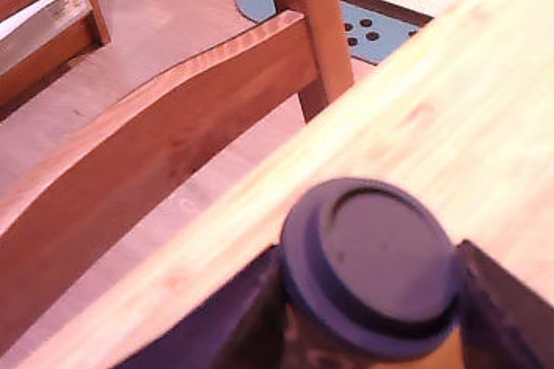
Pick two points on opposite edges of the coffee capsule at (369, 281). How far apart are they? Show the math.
Actual span ≈ 3.3 cm
Endpoints: (369, 365), (371, 180)
Apparent span = √((371 − 369)² + (365 − 180)²) = 185 px
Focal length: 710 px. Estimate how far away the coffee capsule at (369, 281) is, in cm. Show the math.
Depth = focal length × actual span / apparent span = 710 × 3.3 / 185 = 12.7 cm
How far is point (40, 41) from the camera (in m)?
1.189
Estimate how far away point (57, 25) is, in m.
1.201
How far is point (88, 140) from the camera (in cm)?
35.0
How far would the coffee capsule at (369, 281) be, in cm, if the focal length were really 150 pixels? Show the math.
Depth = focal length × actual span / apparent span = 150 × 3.3 / 185 = 2.7 cm
